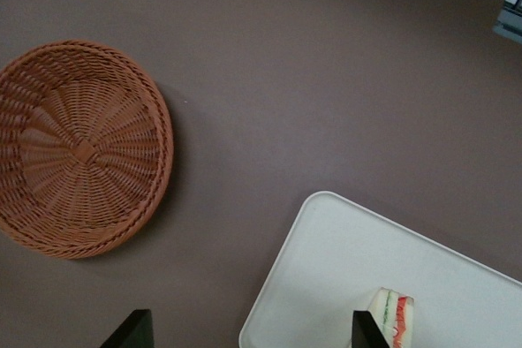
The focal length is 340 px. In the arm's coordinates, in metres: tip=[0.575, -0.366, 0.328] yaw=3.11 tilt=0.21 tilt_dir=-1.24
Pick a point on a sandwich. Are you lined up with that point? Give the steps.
Sandwich: pixel (398, 307)
Where the gripper would land: (288, 249)
Error right in the image ≈ 0.148 m
Error up in the image ≈ -0.077 m
Image right, in the arm's axes = (cos(yaw), sin(yaw)) = (cos(3.11), sin(3.11)) = (-1.000, 0.032)
Image up, in the arm's axes = (-sin(yaw), cos(yaw)) = (-0.032, -1.000)
Move = error right × image right + error up × image up = 0.148 × (-1.000, 0.032) + (-0.077) × (-0.032, -1.000) = (-0.146, 0.082) m
Target = tip + move = (0.575, -0.366) + (-0.146, 0.082) = (0.429, -0.284) m
Distance to move = √((-0.146)² + 0.082²) = 0.167 m
Lined up (within 0.02 m)? 0.167 ≥ 0.02, so no
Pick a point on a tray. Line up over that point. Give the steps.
Tray: pixel (331, 253)
Where the gripper would land: (288, 249)
Error right in the image ≈ 0.060 m
Error up in the image ≈ -0.007 m
Image right, in the arm's axes = (cos(yaw), sin(yaw)) = (cos(3.11), sin(3.11)) = (-1.000, 0.032)
Image up, in the arm's axes = (-sin(yaw), cos(yaw)) = (-0.032, -1.000)
Move = error right × image right + error up × image up = 0.060 × (-1.000, 0.032) + (-0.007) × (-0.032, -1.000) = (-0.060, 0.009) m
Target = tip + move = (0.575, -0.366) + (-0.060, 0.009) = (0.515, -0.357) m
Distance to move = √((-0.060)² + 0.009²) = 0.061 m
Lined up already (within 0.02 m)? 0.061 ≥ 0.02, so no
